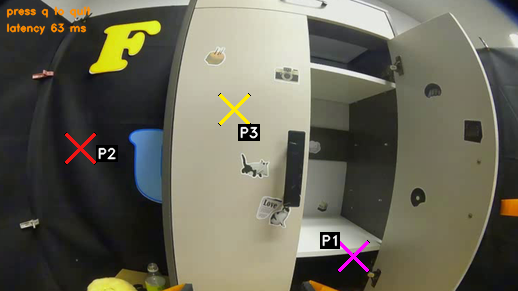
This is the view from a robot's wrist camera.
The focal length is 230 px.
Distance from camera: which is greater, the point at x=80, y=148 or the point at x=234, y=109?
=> the point at x=80, y=148
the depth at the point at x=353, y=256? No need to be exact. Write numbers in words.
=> twenty-five inches
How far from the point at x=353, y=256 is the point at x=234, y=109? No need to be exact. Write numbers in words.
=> twenty-seven inches
